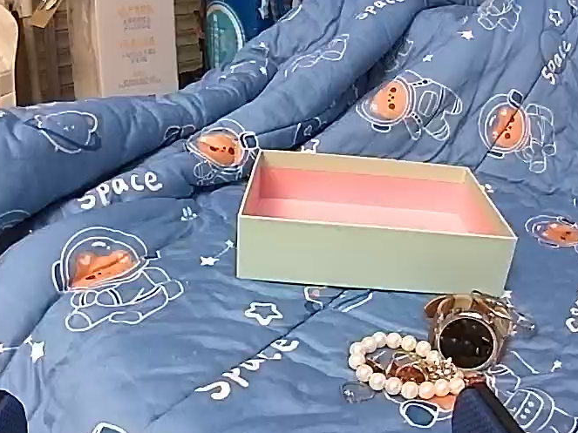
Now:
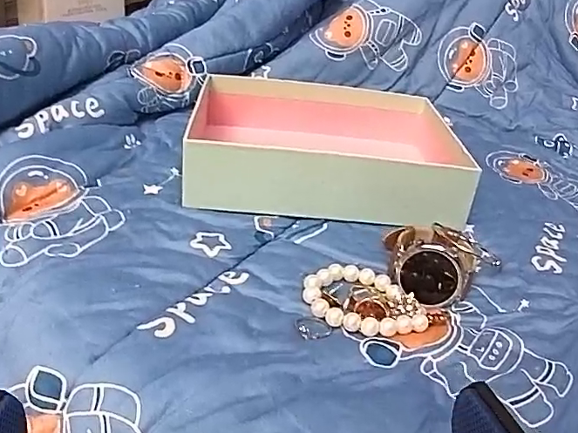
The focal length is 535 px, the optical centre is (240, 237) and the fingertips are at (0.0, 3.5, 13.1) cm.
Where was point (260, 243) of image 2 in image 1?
[309, 312]
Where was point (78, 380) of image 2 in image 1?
out of view
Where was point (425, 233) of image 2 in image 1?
[464, 300]
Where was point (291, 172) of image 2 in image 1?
[338, 244]
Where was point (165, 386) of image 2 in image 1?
out of view
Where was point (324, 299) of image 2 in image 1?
[367, 365]
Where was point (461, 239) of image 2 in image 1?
[498, 305]
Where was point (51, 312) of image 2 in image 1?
[115, 375]
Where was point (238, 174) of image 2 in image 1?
[289, 246]
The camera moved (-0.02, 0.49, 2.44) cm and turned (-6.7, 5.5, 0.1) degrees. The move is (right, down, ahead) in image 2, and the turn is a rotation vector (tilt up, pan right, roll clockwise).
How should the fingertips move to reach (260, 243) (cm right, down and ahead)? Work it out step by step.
In image 1: (309, 312)
Lens distortion: small
With the camera's turn undone = (309, 312) rotated by (6.7, -5.5, -0.1) degrees = (257, 249)
Shift in y = 249 - 243 = 6 px, too small to triangulate
Depth by eye ~ 33.0 cm
Right of the camera = (x - centre x) * depth / focal length = (260 - 240) * 33.0 / 535 = 1.2 cm
Down from the camera = (y - centre y) * depth / focal length = (243 - 237) * 33.0 / 535 = 0.4 cm
Offset = (right, down, depth) - fingertips = (1.2, 0.4, 33.0) - (0.0, 3.5, 13.1) = (1.2, -3.1, 19.9) cm
Between the fingers? no
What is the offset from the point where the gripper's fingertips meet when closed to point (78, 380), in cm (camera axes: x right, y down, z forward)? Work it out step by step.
In image 1: out of view, so can't triangulate
Depth by eye ~ 22.7 cm
Right of the camera ~ -7.3 cm
Down from the camera ~ 6.4 cm
Offset = (right, down, depth) - fingertips = (-7.3, 6.4, 22.7) - (0.0, 3.5, 13.1) = (-7.3, 2.9, 9.6) cm
Between the fingers? no
